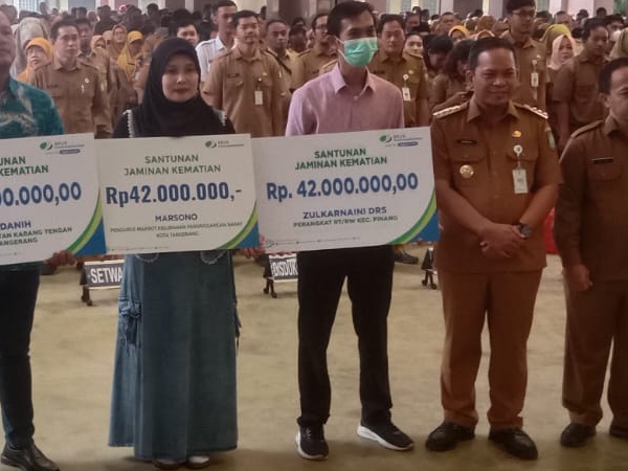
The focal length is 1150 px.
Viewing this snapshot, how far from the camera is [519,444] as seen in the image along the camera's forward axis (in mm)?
4758

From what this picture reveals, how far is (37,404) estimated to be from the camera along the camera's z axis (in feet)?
17.2

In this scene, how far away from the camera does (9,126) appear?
411 centimetres

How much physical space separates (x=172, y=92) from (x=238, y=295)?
3.50m

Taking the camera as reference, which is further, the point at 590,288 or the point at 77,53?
the point at 77,53

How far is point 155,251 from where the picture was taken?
13.8 feet

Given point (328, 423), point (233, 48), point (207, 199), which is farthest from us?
point (233, 48)

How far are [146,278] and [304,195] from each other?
27.2 inches

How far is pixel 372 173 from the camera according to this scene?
14.8 feet

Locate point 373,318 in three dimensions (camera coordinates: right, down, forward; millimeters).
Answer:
(235, 337, 4708)

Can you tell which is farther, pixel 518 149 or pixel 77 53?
pixel 77 53

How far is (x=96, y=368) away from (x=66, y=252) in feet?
6.06

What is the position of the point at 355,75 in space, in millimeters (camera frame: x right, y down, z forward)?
(168, -664, 4822)

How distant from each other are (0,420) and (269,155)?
1.77m

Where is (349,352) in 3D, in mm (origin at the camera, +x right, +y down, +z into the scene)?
(184, 631, 6279)

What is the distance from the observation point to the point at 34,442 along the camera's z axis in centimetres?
462

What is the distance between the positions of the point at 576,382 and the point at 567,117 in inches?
194

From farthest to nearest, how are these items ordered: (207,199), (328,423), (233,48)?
(233,48) → (328,423) → (207,199)

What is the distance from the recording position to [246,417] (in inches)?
204

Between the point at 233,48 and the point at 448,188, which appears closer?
the point at 448,188

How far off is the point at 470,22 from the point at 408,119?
30.7 ft

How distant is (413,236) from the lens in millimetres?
4542

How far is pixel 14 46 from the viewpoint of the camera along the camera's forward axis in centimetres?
407
